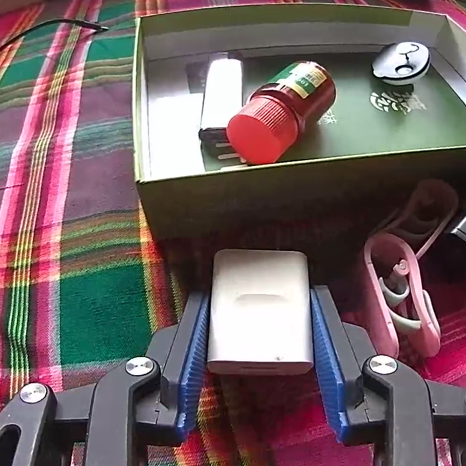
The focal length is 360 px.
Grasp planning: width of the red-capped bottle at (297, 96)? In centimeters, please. Approx. 2.8 centimeters.
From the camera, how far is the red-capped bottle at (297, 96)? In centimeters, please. Approx. 15.5 centimeters.
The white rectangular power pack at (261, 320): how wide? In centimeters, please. Approx. 3.1 centimeters.
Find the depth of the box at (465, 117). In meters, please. Approx. 0.210 meters.
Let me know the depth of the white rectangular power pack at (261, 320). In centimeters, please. Approx. 10.6 centimeters.
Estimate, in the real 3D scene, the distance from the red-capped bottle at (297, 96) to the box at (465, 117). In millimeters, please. Approx. 137 millimeters.
